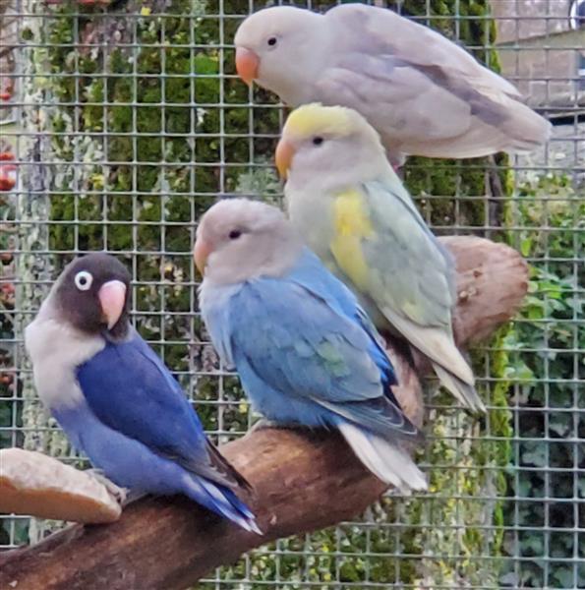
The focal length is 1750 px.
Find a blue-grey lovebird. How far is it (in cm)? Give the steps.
Pixel: (299, 336)
Opposite edges: (206, 212), (413, 488)
Apparent span = sqrt((413 - 206)**2 + (488 - 212)**2) = 345 px
True span ~ 14.0 cm
Distance = focal length * true span / apparent span = 1750 * 14.0 / 345 = 71.0 cm
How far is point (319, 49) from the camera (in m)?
0.842
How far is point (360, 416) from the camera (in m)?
0.694
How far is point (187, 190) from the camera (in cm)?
88.9
